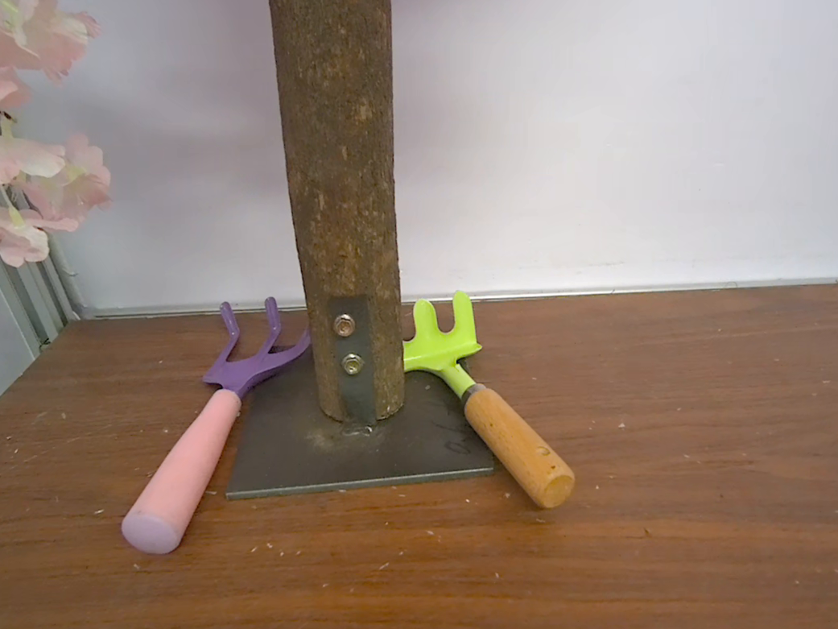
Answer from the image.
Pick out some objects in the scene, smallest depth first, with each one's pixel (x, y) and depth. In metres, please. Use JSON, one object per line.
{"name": "pink handled purple rake", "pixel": [158, 521], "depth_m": 0.247}
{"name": "green rake wooden handle", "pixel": [542, 473], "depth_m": 0.256}

